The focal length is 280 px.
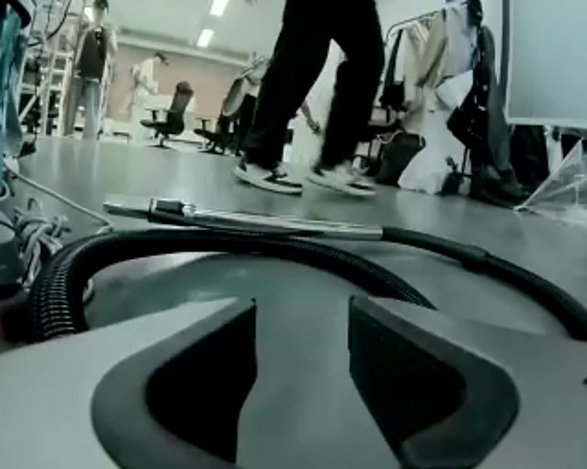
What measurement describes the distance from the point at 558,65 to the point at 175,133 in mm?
4253

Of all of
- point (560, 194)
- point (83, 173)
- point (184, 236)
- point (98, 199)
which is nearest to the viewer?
point (184, 236)

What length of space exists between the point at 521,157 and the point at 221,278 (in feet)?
8.74

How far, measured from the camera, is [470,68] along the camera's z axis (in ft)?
4.97

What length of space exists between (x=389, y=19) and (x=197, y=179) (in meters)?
2.90

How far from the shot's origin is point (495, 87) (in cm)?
146.2

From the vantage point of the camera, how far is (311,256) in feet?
1.50

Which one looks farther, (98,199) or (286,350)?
(98,199)

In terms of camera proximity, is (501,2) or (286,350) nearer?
(286,350)

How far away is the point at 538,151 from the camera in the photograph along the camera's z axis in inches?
74.88

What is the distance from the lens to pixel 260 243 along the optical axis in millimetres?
451

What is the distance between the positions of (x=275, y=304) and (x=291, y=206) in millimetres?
531

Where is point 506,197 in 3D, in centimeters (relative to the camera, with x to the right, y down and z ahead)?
(138.1, -17.5, 153.8)

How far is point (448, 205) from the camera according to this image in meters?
1.33

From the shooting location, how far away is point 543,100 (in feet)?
4.97

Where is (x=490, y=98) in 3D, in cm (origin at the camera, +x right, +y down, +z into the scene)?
(134.1, -85.7, 148.0)

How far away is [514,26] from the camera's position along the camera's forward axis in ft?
5.03

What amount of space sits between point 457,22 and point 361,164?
4.911 feet

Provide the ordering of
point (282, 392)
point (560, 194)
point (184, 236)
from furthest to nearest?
point (560, 194), point (184, 236), point (282, 392)

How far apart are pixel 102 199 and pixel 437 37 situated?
2.13 meters

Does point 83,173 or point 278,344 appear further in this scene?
point 83,173

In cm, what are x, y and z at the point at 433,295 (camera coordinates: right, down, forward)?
(22.2, 10.6, 43.2)

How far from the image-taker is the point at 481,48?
1.43 m
